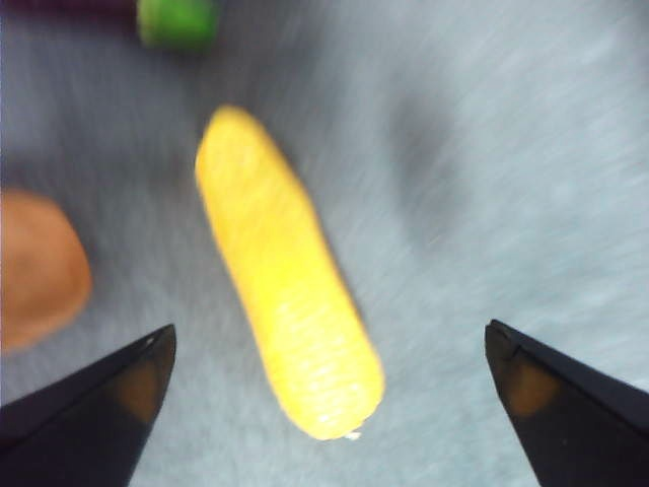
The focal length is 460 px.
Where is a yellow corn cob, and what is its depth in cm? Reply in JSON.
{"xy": [289, 274], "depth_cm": 17.1}
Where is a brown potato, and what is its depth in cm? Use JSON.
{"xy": [35, 266], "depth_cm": 14.7}
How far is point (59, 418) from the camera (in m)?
0.08
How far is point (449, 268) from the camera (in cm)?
22.2
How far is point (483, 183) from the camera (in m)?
0.23
